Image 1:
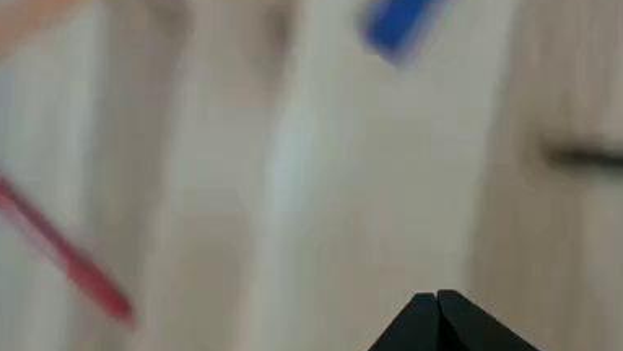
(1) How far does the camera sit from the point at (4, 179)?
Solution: 231 mm
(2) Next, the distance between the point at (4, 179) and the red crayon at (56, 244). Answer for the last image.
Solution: 34 mm
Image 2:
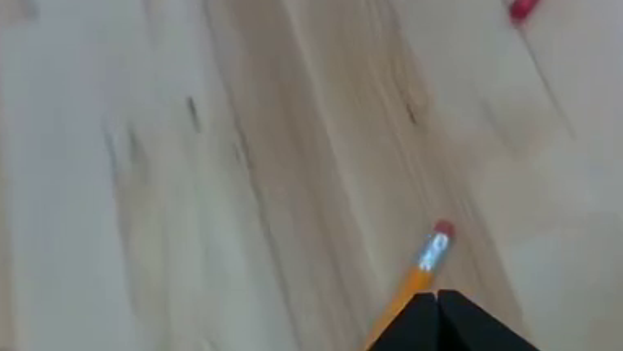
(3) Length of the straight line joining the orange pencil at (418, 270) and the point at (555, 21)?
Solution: 118 mm
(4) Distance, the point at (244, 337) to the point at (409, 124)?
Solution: 99 mm
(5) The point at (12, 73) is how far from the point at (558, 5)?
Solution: 238 mm
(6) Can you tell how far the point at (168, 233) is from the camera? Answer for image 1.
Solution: 221 mm
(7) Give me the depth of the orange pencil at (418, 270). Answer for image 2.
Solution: 175 mm
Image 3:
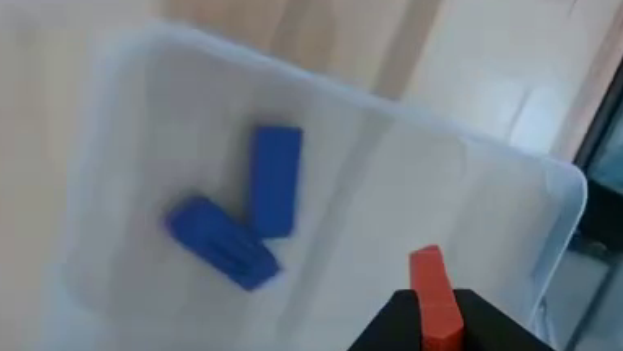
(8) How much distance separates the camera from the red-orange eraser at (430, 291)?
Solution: 100 mm
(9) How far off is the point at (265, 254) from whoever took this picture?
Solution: 224 mm
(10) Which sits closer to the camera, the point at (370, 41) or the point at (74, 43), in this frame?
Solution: the point at (74, 43)
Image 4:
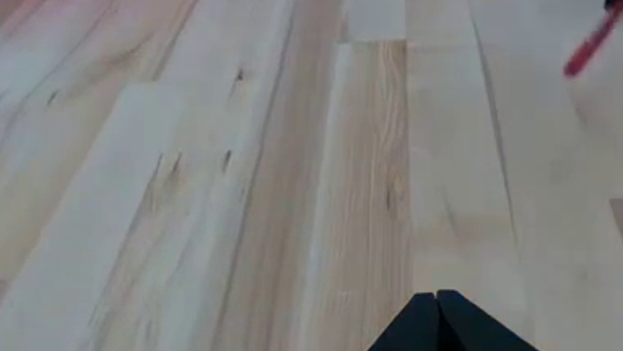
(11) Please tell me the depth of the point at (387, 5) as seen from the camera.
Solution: 374 mm
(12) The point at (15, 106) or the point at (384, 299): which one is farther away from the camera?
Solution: the point at (15, 106)
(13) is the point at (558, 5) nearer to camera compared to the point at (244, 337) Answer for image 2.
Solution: nope
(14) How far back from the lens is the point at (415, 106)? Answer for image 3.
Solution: 239 mm
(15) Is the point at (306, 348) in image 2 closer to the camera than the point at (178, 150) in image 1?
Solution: yep
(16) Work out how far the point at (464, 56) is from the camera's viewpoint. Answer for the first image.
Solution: 207 mm
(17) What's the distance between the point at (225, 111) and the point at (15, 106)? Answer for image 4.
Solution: 139 mm
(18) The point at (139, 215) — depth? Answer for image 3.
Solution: 210 mm
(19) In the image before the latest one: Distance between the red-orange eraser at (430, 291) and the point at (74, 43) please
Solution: 145 mm
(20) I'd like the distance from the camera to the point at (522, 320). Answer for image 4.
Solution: 183 mm
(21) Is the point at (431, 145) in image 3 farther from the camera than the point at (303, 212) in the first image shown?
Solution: yep
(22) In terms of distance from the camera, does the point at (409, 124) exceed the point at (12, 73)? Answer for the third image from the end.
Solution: nope
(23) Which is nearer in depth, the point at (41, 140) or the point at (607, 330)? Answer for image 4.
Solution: the point at (607, 330)
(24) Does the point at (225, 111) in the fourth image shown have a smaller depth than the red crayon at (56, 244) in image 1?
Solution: nope
